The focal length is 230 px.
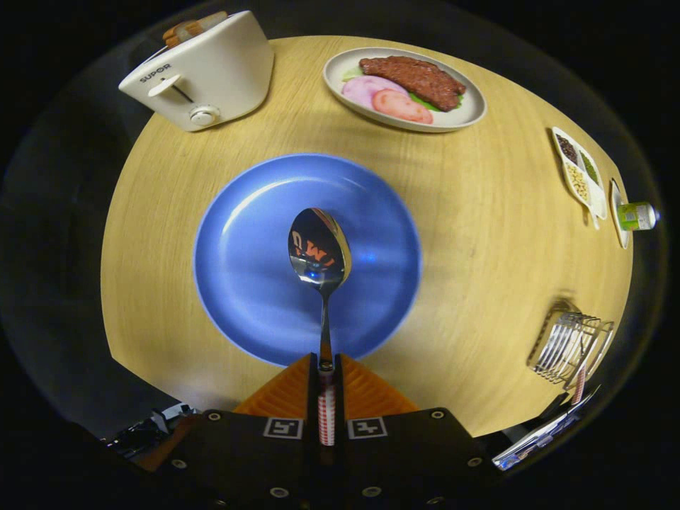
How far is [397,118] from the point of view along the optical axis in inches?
7.35

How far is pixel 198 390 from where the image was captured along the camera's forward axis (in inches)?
9.11

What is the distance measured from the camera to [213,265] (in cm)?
20.7

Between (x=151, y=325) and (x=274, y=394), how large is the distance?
28.5cm

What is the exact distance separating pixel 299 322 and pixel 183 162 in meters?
0.277

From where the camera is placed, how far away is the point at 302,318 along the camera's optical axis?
0.210m

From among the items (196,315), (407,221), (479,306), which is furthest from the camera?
(196,315)

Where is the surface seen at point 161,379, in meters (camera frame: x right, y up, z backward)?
(-0.289, -0.231, -0.238)

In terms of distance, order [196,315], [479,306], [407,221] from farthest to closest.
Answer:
1. [196,315]
2. [479,306]
3. [407,221]

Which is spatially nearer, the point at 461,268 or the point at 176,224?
the point at 461,268

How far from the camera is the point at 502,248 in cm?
20.4

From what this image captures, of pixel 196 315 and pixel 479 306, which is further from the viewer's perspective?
pixel 196 315

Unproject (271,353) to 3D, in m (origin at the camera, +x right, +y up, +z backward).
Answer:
(-0.063, -0.106, -0.193)

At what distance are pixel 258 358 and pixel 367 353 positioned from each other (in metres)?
0.099

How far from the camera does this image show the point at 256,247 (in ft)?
0.703

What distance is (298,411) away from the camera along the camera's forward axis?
71 millimetres

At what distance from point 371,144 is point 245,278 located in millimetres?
205

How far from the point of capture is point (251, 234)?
21.4cm

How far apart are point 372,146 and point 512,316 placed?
263 mm

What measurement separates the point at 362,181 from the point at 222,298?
0.185m

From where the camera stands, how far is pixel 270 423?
57 mm

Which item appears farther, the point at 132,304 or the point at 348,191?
the point at 132,304

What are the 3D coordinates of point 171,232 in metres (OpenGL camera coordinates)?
(-0.209, 0.035, -0.233)
